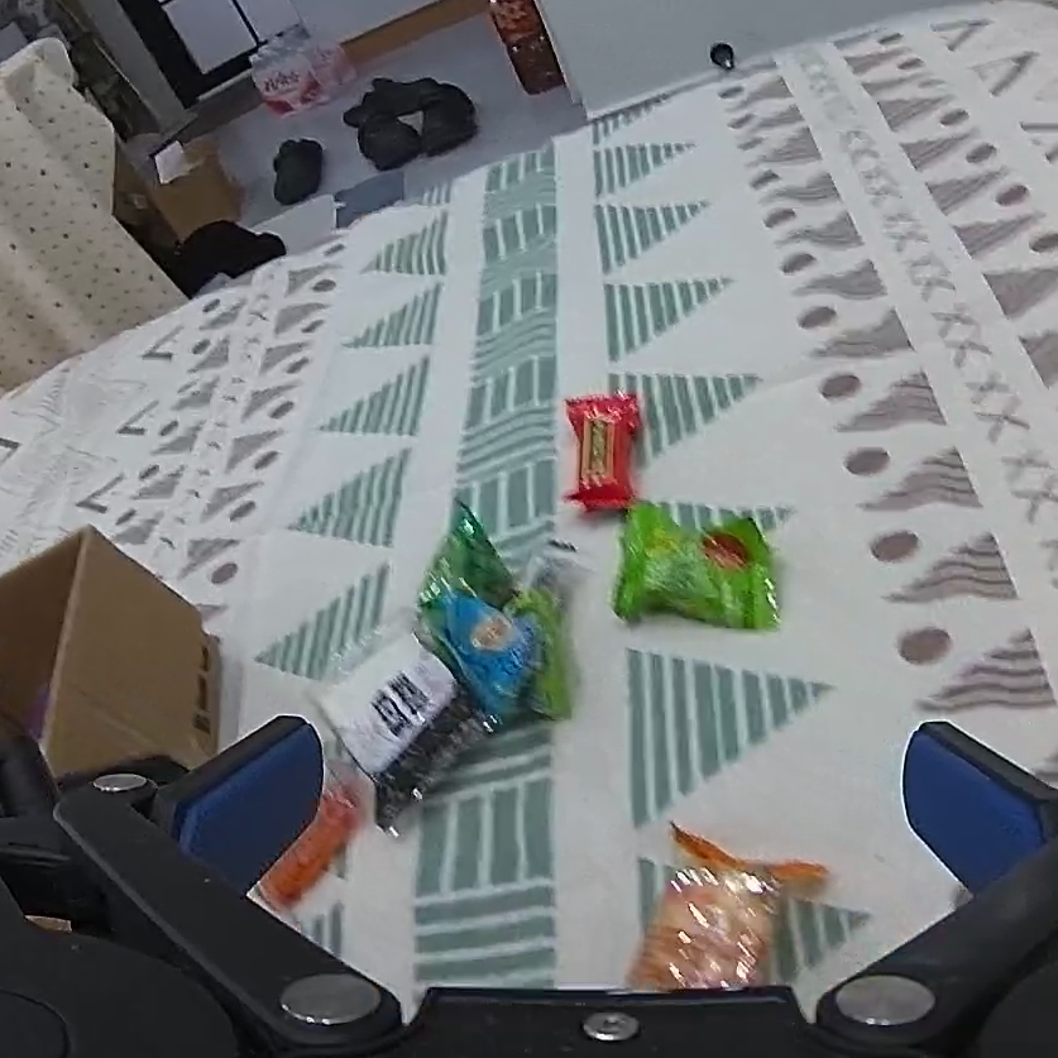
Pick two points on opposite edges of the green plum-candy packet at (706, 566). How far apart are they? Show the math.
Real size ~ 5.6 cm
Opposite edges: (621, 560), (772, 571)
Size in the image = sqrt((772 - 621)**2 + (571 - 560)**2) = 151 px
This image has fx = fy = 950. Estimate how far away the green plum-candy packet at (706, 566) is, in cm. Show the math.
Depth = focal length * real size / size in the image = 950 * 5.6 / 151 = 35.2 cm
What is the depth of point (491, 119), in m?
1.90
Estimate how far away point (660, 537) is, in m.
0.35
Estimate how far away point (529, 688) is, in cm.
34.1
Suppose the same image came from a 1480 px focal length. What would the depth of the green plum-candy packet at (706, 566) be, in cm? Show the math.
Depth = focal length * real size / size in the image = 1480 * 5.6 / 151 = 54.9 cm
